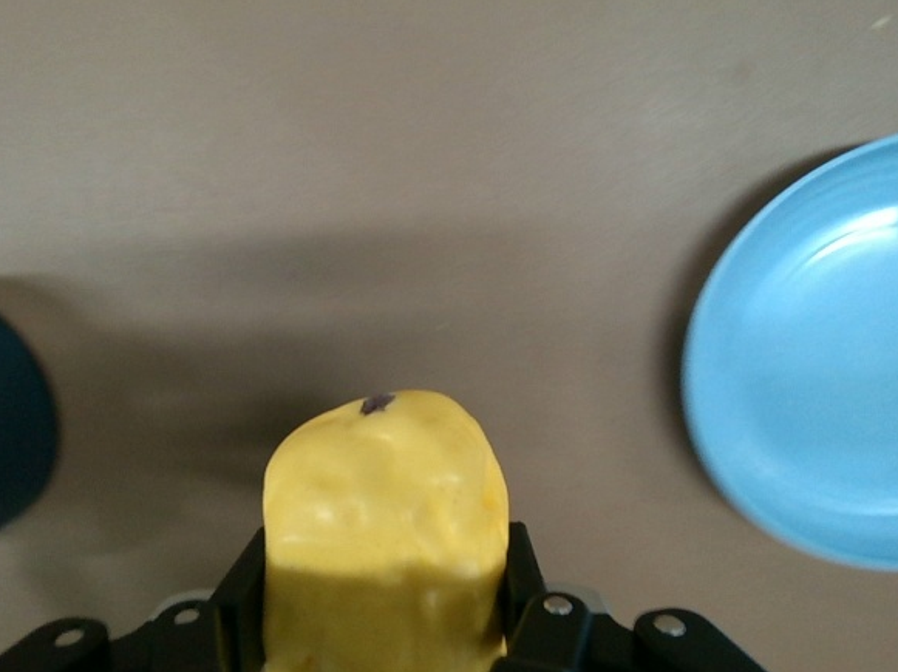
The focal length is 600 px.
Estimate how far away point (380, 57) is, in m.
0.281
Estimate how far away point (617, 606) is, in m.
0.322
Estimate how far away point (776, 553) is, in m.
0.305
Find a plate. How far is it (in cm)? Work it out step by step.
Position in the image: (802, 377)
Opposite edges: (801, 179), (801, 547)
Span in pixels = 547 - 179 = 368 px
Actual span: about 17.2 cm
Distance from the camera = focal length * actual span / span in pixels = 600 * 17.2 / 368 = 28.0 cm
